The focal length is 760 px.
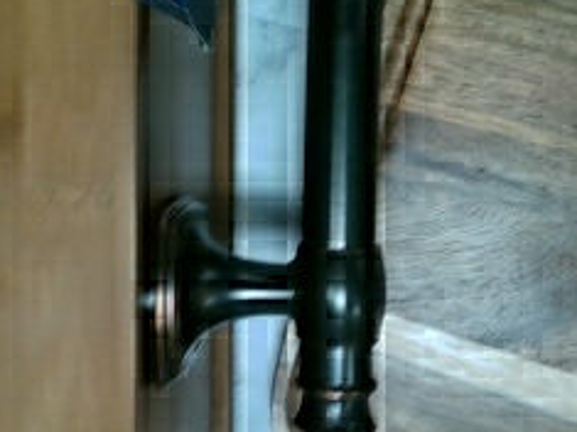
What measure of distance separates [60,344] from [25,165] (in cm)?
4.3

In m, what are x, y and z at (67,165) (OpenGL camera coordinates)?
(-0.052, 0.012, -0.175)

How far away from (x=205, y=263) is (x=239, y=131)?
0.291ft

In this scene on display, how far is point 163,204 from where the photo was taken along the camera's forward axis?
0.207 metres

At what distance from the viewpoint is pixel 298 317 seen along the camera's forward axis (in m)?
0.219

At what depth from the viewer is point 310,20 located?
0.213m

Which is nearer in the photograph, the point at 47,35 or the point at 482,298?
the point at 47,35

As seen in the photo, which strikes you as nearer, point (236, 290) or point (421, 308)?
point (236, 290)

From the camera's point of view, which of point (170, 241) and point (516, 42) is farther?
point (516, 42)

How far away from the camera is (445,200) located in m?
0.274

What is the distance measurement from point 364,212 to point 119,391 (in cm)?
8.3

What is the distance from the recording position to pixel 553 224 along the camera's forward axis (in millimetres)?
271

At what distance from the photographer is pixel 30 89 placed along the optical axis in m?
0.174

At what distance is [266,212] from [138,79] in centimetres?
12.7

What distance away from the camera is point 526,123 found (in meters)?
0.268

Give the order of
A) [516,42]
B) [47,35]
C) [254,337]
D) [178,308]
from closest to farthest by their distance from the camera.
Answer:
1. [47,35]
2. [178,308]
3. [516,42]
4. [254,337]

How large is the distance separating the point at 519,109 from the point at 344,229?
0.307 feet

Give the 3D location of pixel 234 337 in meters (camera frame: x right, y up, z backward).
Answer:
(-0.021, -0.048, -0.298)

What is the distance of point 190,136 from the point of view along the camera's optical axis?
241mm

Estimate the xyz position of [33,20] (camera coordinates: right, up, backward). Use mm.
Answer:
(-59, 45, -172)

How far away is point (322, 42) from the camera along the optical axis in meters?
0.211

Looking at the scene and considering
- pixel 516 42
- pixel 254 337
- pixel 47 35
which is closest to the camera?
pixel 47 35

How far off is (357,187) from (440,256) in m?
0.075
